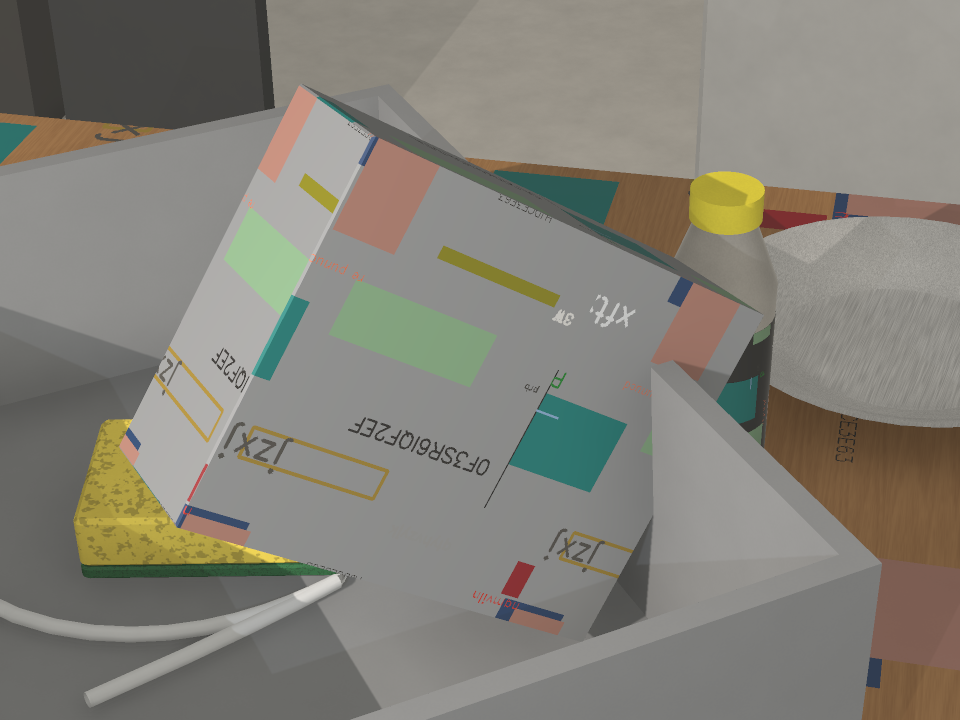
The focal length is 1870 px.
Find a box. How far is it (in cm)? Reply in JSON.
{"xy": [425, 376], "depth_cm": 64.1}
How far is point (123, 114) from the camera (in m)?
2.242
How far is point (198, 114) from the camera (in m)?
2.217
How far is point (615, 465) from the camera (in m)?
0.697
